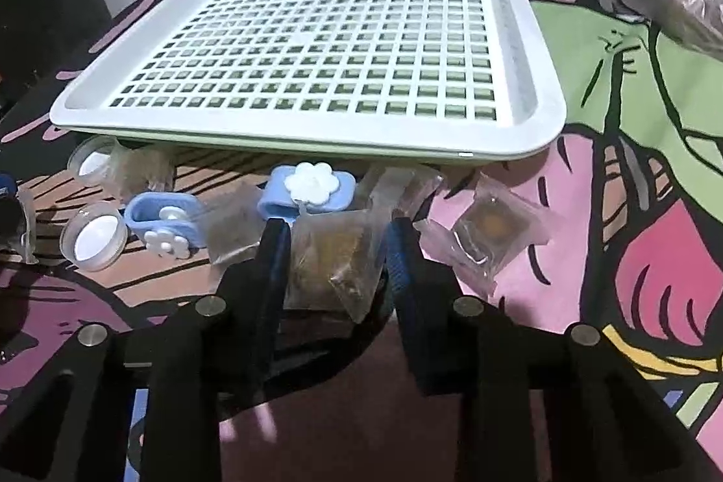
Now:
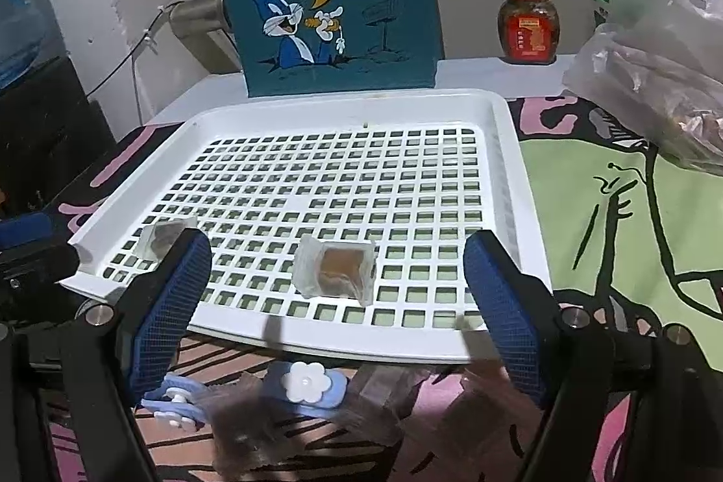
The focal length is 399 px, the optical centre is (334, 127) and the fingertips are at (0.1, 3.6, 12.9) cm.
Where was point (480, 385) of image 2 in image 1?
[498, 194]
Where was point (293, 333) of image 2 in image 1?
[299, 128]
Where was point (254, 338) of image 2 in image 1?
[257, 137]
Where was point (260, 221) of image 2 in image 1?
[263, 54]
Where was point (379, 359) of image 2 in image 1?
[391, 153]
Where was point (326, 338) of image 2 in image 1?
[336, 131]
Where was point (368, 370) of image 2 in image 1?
[378, 173]
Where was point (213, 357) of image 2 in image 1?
[210, 181]
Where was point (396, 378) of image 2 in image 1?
[408, 180]
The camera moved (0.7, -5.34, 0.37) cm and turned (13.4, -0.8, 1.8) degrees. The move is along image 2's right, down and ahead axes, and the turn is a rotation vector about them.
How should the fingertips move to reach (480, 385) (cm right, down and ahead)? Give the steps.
Same point in image 1: (498, 194)
Lens distortion: too large to triangulate
Depth ≈ 15.2 cm
Right of the camera ≈ 7.0 cm
Down from the camera ≈ 12.3 cm
Offset = (right, down, depth) - fingertips = (7.0, 12.3, 15.2) - (0.1, 3.6, 12.9) = (6.9, 8.7, 2.3) cm
Between the fingers? no
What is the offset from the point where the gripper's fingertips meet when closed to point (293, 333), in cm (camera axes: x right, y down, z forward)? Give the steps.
Same point in image 1: (299, 128)
Lens distortion: too large to triangulate
Depth ≈ 16.4 cm
Right of the camera ≈ -1.9 cm
Down from the camera ≈ 9.4 cm
Offset = (right, down, depth) - fingertips = (-1.9, 9.4, 16.4) - (0.1, 3.6, 12.9) = (-2.0, 5.8, 3.5) cm
Between the fingers? no
